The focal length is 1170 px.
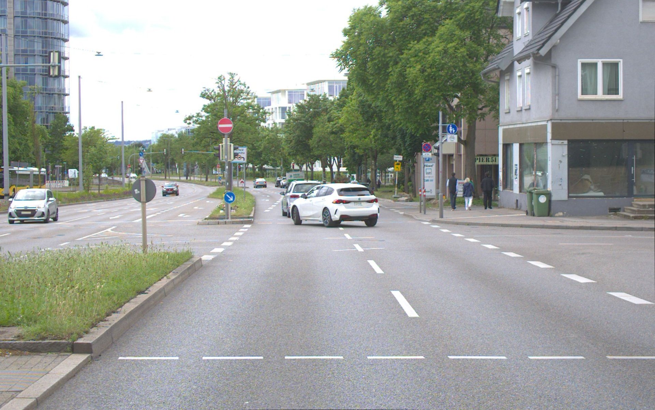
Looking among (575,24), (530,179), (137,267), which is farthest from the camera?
(530,179)

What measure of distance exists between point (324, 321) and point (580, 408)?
4972 millimetres

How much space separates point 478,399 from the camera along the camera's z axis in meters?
8.28

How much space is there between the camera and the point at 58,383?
8.57m

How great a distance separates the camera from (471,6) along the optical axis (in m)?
59.4

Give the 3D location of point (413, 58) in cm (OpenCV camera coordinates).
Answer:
(452, -721, 5974)

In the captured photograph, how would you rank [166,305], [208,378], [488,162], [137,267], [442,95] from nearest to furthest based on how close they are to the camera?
[208,378] → [166,305] → [137,267] → [442,95] → [488,162]

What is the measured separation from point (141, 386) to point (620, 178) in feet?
123

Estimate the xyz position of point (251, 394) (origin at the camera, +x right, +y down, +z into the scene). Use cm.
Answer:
(-53, 139, 844)

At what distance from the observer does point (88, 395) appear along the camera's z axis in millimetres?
8416

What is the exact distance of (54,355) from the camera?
32.2ft

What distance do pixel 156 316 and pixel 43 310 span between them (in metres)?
2.13

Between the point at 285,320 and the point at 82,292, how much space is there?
222 centimetres

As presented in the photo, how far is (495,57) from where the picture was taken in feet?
195

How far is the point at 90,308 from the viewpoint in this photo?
11283 mm

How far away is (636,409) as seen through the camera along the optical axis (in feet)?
26.2

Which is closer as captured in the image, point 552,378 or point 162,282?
point 552,378

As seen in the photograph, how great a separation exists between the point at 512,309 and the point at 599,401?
5900 millimetres

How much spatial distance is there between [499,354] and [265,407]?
310 centimetres

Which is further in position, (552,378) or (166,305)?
(166,305)

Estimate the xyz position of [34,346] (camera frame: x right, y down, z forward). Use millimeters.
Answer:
(-2448, 1218, 9830)

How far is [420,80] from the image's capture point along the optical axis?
2320 inches
